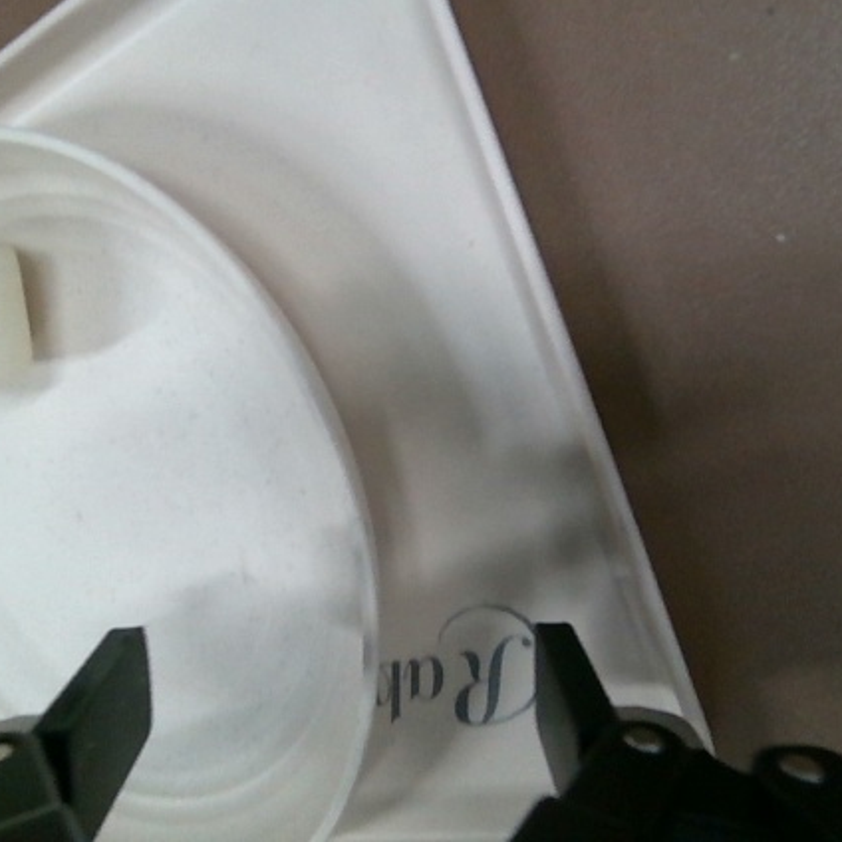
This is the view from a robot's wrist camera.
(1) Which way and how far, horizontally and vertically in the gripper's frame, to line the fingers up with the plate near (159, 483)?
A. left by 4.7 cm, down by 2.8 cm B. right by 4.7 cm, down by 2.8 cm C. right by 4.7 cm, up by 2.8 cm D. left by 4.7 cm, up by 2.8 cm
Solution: D
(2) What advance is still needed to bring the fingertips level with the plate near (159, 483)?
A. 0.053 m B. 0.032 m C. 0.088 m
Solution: B
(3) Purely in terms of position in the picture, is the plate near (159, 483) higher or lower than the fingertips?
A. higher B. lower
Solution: A
